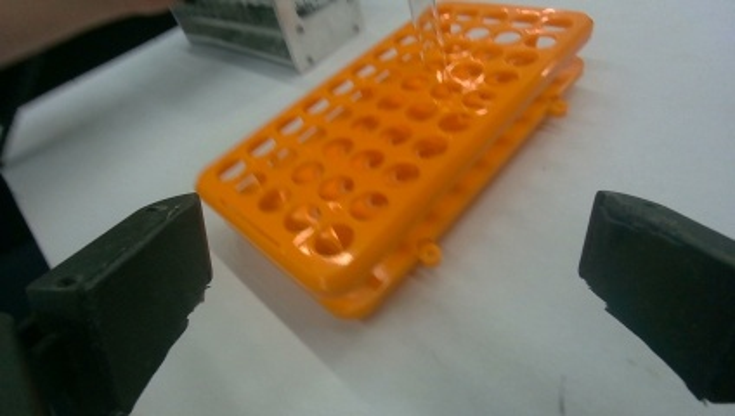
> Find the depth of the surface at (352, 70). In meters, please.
0.259 m
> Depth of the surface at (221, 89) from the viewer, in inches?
15.7 in
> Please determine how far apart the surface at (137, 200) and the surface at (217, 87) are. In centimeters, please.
16.3 cm
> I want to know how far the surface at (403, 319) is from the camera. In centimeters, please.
18.4 cm
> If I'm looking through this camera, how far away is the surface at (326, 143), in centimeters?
20.9 cm
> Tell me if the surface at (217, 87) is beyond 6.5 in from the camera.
yes
